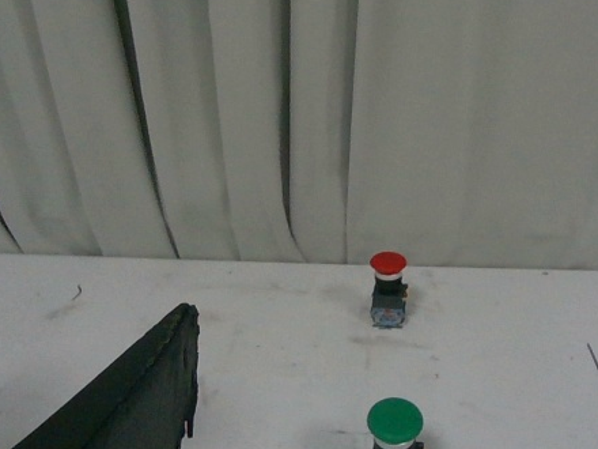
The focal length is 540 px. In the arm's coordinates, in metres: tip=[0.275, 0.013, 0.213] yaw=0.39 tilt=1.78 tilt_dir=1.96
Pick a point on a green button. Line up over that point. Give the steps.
Green button: pixel (396, 437)
Going straight down, the gripper lands: below the picture
Error right in the picture ≈ 0.015 m
Error up in the picture ≈ 0.191 m
Picture right, in the arm's axes = (cos(yaw), sin(yaw)) = (cos(0.39), sin(0.39)) = (0.925, 0.380)
Picture up, in the arm's axes = (-sin(yaw), cos(yaw)) = (-0.380, 0.925)
Move = error right * picture right + error up * picture up = 0.015 * (0.925, 0.380) + 0.191 * (-0.380, 0.925) = (-0.059, 0.182) m
New position = tip + move = (0.275, 0.013) + (-0.059, 0.182) = (0.216, 0.195) m
Length of the move = sqrt((-0.059)^2 + 0.182^2) = 0.191 m
Lined up before moving (within 0.02 m)? 0.191 >= 0.02, so no
